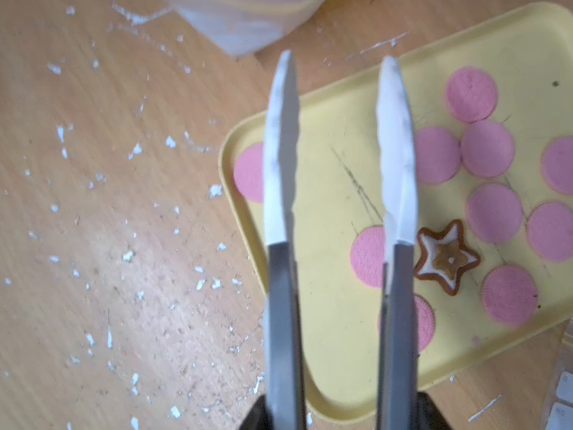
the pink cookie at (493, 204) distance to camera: 9.9 in.
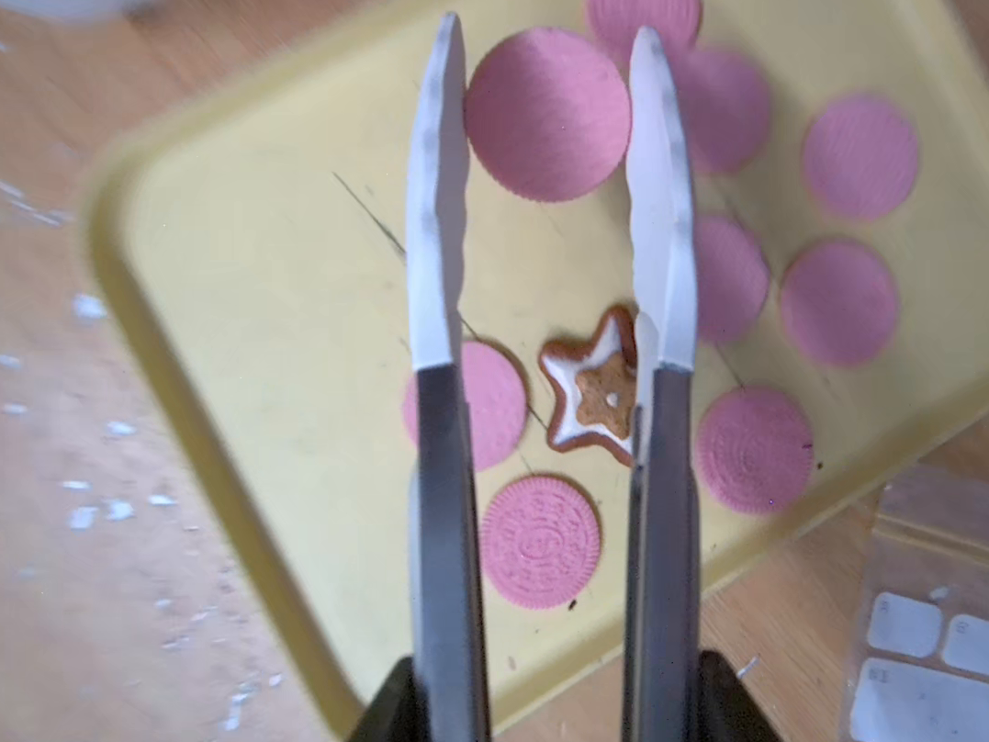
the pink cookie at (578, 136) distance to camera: 4.9 in.
